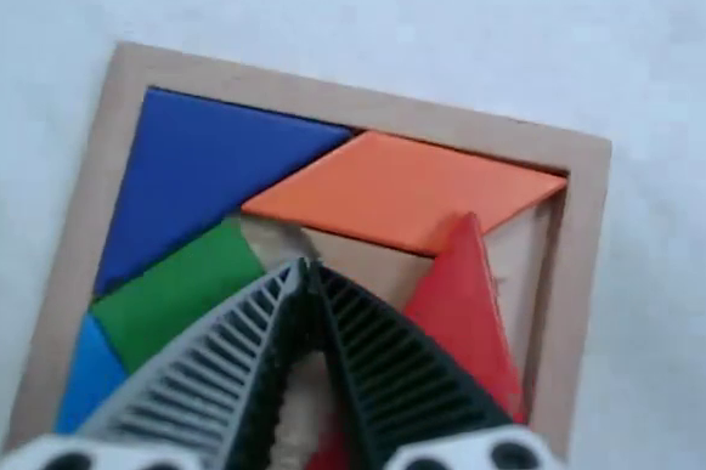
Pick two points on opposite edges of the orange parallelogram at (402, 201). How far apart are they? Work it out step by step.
True size ≈ 2.7 cm
Opposite edges: (391, 248), (417, 140)
Size in the image = √((417 − 391)² + (248 − 140)²) = 111 px
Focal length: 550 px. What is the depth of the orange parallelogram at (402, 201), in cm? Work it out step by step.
Distance from the camera = focal length × true size / size in the image = 550 × 2.7 / 111 = 13.4 cm
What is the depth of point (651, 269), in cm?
14.0
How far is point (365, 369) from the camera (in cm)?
9.3
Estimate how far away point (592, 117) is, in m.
0.144
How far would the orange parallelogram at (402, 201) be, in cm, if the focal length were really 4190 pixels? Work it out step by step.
Distance from the camera = focal length × true size / size in the image = 4190 × 2.7 / 111 = 101.9 cm
